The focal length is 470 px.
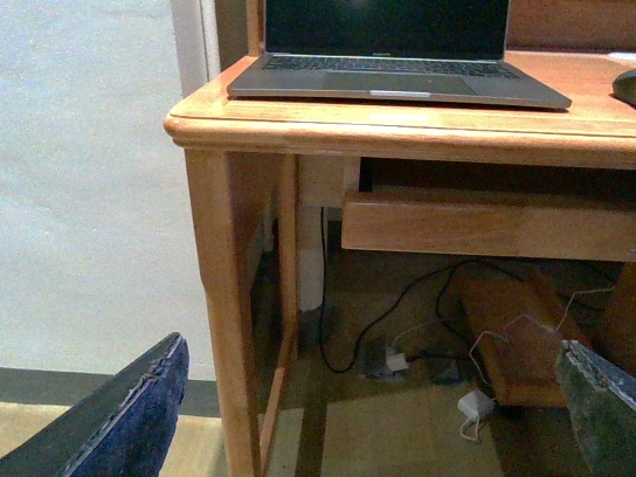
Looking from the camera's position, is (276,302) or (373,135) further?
(276,302)

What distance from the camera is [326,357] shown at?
1133 mm

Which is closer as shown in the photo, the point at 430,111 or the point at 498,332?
the point at 430,111

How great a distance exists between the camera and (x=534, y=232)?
0.393m

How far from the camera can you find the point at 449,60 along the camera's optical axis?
55.6cm

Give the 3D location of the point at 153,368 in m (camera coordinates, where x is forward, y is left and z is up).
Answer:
(0.084, 0.030, -0.024)

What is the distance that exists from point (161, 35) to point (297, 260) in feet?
1.667

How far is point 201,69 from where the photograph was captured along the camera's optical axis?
0.630 metres

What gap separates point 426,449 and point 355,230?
70.8 centimetres

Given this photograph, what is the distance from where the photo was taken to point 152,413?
83 millimetres

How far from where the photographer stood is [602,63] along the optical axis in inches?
24.28

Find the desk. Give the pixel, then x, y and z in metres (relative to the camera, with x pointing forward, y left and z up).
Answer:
[426,129], at (0.351, -0.081, 0.082)

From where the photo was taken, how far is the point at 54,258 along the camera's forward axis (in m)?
0.770

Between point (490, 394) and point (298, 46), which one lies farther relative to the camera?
point (490, 394)

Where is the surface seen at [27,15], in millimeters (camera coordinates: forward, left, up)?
(599, 363, 278)

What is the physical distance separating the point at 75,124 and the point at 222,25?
9.76 inches

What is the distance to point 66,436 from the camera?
0.068 m

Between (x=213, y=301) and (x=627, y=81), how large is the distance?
0.442 meters
